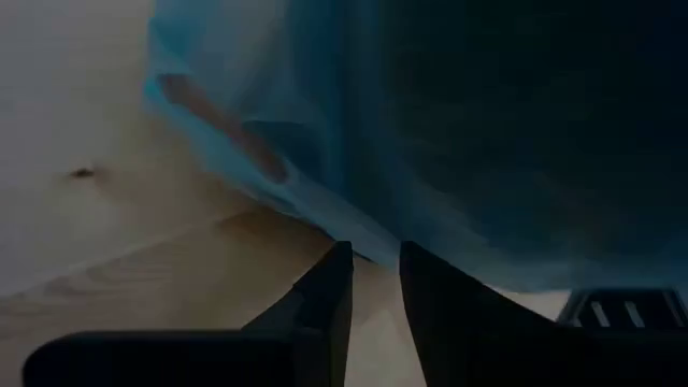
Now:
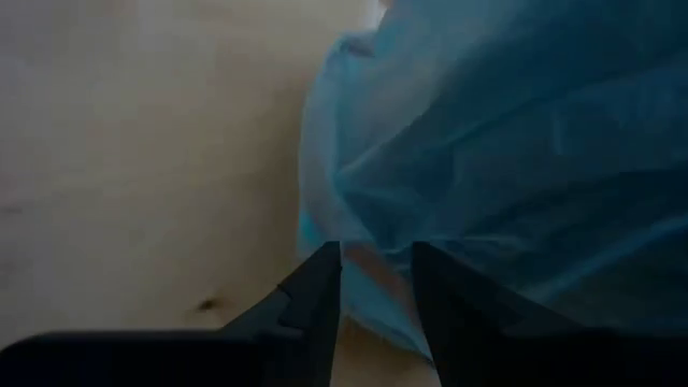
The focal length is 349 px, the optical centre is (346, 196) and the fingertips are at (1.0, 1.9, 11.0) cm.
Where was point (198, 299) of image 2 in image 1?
[70, 169]
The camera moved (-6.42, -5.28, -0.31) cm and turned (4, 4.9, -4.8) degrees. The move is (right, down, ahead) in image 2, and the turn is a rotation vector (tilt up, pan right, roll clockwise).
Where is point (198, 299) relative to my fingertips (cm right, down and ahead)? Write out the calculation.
Same point in image 1: (70, 169)
Lens distortion: small
With the camera's turn undone = (70, 169) rotated by (-4, -4.9, 4.8) degrees = (22, 166)
Disparity in x = 22 − 198 = -176 px
Pixels from centre = 22 − 346 = -324 px
Depth = (focal length × move right − pixels from centre × move ahead) / disparity = (349 × (-6.42) − (-324) × (-0.31)) / (-176) = (-2240.58 − 100.44) / (-176) = -2341.02 / (-176) = 13.3 cm
Right of the camera = (x − centre x) × depth / focal length = (198 − 346) × 13.3 / 349 = -5.6 cm
Down from the camera = (y − centre y) × depth / focal length = (299 − 196) × 13.3 / 349 = 3.9 cm
From the fingertips = (right, down, depth) − fingertips = (-5.6, 3.9, 13.3) − (1.0, 1.9, 11.0) = (-6.6, 2.0, 2.3) cm
Between the fingers? no
